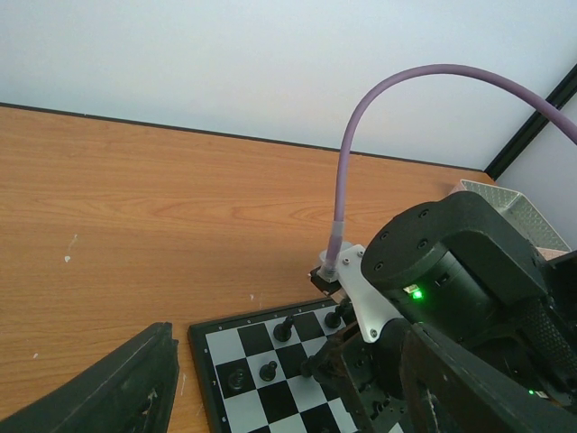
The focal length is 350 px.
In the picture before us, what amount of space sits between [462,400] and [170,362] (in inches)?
2.70

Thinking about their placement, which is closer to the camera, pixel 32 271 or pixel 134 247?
pixel 32 271

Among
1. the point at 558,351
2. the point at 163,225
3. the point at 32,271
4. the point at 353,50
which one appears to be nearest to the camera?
the point at 558,351

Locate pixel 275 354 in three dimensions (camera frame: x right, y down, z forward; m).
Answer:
(-0.010, 0.139, 0.358)

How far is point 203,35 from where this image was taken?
55.1cm

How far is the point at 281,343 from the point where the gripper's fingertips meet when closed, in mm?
290

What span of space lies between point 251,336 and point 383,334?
0.16m

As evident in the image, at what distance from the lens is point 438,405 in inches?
3.09

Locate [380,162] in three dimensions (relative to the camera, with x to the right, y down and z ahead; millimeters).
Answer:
(205, -118, 759)

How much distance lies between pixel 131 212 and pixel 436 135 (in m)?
0.69

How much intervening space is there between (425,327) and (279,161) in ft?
1.87

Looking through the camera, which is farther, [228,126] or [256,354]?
[228,126]

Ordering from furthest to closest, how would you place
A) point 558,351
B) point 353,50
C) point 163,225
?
point 353,50 > point 163,225 > point 558,351

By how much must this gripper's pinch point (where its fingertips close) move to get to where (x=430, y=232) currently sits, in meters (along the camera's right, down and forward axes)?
(0.070, -0.028, 0.077)

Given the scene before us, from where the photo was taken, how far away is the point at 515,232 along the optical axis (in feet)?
0.58

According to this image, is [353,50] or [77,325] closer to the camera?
[77,325]

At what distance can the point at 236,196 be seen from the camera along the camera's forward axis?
1.764 ft

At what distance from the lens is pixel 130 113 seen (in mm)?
618

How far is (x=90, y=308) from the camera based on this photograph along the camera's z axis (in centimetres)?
34.9

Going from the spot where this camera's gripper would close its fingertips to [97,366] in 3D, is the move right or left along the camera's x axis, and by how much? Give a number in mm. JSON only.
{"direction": "left", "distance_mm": 37}

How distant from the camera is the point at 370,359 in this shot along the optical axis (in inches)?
9.90

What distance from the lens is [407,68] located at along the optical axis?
672 mm

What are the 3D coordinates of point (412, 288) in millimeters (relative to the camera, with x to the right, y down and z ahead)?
(60, 34, 168)

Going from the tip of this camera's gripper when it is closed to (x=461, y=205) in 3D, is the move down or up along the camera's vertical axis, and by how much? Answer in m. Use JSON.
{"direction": "up", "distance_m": 0.041}

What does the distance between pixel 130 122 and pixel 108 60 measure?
103 millimetres

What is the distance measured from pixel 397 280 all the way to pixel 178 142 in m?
0.51

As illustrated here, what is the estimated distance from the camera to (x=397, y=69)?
2.203 feet
